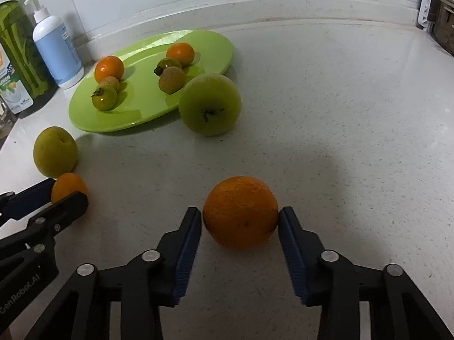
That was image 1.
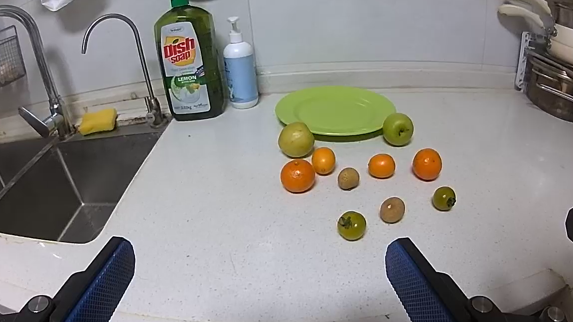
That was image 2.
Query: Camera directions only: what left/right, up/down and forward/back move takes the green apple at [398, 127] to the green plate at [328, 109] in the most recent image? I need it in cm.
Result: left: 7 cm, up: 4 cm, forward: 15 cm
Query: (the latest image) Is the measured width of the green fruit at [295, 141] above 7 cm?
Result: no
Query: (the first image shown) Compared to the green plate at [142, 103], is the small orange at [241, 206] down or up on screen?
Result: down
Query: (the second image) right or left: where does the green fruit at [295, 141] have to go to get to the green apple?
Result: right
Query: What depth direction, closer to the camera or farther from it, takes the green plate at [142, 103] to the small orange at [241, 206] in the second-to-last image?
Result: closer
